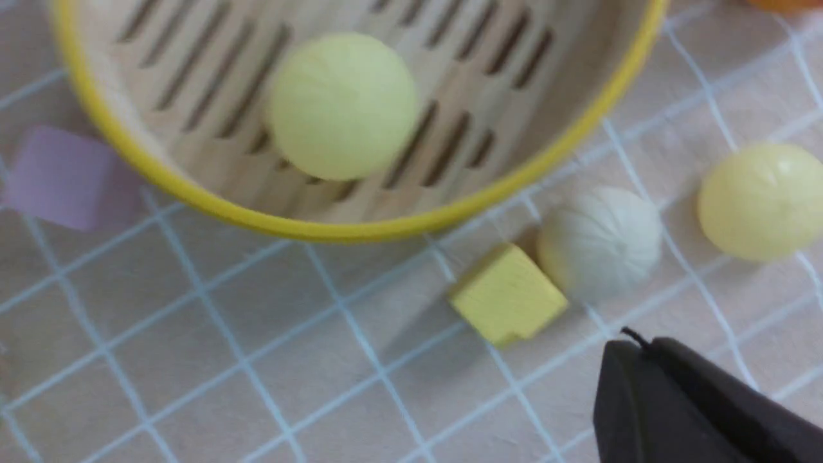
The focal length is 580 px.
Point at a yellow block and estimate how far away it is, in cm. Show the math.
Position in the image: (506, 298)
Endpoints: (476, 265), (537, 333)
Apparent size = √((537 − 476)² + (333 − 265)²) = 91 px
Physical size ≈ 3.8 cm
Depth = focal length × physical size ÷ apparent size = 580 × 3.8 ÷ 91 = 24.2 cm
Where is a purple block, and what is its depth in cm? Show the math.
Position in the image: (72, 185)
Endpoints: (64, 226), (92, 139)
Apparent size = √((92 − 64)² + (226 − 139)²) = 91 px
Physical size ≈ 3.5 cm
Depth = focal length × physical size ÷ apparent size = 580 × 3.5 ÷ 91 = 22.3 cm
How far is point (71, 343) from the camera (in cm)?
25.6
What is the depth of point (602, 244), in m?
0.24
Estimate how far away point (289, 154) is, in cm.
21.2
